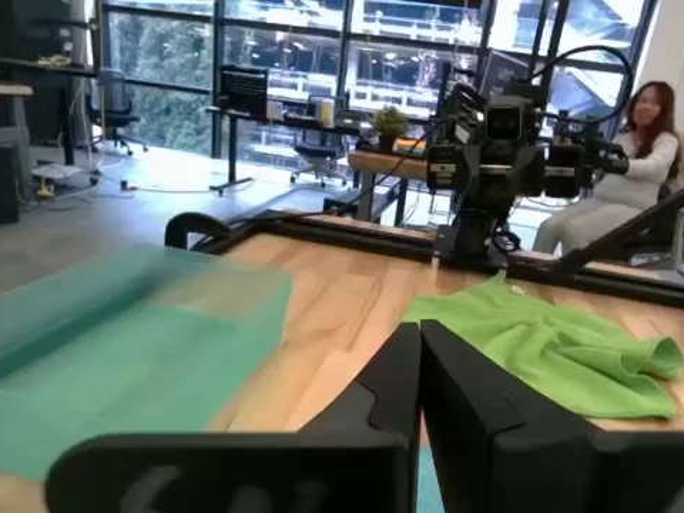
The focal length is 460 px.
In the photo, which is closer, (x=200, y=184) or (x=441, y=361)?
(x=441, y=361)

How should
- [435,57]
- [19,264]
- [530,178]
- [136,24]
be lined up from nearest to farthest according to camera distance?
[530,178] < [19,264] < [435,57] < [136,24]

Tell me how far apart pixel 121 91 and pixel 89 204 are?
117.8cm

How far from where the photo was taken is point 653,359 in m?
0.451

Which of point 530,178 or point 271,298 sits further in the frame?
point 530,178

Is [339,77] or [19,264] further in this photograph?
[339,77]

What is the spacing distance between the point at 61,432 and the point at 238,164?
3882 mm

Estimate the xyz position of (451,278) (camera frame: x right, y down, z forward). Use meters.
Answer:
(0.160, 0.032, 0.663)

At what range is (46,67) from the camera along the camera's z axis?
363.2cm

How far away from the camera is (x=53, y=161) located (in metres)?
4.044

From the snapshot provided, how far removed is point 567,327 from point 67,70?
13.941ft

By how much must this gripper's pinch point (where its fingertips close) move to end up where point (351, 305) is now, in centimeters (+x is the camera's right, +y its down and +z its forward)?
(-0.6, 3.8, 43.4)

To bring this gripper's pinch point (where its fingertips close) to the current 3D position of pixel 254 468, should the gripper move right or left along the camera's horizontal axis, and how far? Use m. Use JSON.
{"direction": "left", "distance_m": 0.024}

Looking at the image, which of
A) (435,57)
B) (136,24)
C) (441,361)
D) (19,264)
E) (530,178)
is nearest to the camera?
(441,361)

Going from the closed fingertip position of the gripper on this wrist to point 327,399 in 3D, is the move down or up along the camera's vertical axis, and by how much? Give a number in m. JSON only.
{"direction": "down", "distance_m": 0.095}

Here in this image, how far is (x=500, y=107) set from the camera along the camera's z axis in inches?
21.42

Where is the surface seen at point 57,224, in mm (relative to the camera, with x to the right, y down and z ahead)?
(-1803, -203, 3047)

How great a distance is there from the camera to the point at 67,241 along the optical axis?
2773mm

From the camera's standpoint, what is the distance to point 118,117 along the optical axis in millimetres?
4078

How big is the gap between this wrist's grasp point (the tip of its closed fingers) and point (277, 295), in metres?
0.322

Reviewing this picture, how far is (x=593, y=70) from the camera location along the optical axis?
3.002 meters

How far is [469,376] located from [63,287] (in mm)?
450

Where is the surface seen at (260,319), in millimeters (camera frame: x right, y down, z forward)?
(-67, 53, 390)

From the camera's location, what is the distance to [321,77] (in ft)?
12.051

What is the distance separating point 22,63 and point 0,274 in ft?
7.210

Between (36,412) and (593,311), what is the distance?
0.618 m

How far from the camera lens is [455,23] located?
330.2 centimetres
